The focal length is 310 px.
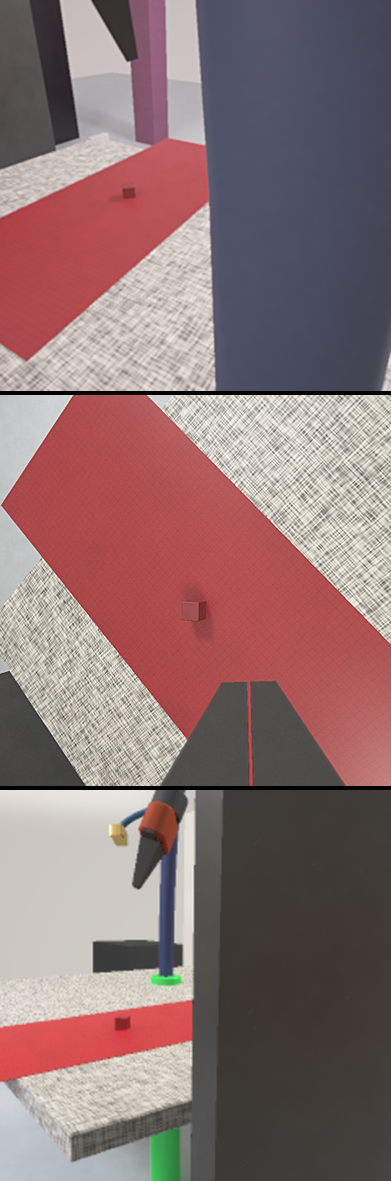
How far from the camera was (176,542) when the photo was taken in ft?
1.271

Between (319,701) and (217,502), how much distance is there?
0.834 feet

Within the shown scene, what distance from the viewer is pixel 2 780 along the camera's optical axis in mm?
610

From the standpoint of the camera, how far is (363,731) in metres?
0.299

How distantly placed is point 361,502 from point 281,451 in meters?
0.103

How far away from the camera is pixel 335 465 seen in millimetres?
299

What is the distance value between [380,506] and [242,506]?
0.147 m

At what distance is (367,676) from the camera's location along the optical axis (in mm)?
294

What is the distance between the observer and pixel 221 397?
352mm

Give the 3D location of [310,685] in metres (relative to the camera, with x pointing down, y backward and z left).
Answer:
(0.106, -0.322, -0.127)

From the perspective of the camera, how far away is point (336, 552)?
0.303m

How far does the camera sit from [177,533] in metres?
0.386

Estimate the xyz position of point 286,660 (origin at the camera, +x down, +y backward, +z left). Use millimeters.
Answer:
(80, -333, -103)

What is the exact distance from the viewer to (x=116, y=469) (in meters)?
0.421

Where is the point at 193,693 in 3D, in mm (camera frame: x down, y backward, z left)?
(129, -388, 1)

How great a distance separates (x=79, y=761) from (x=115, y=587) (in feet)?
0.853
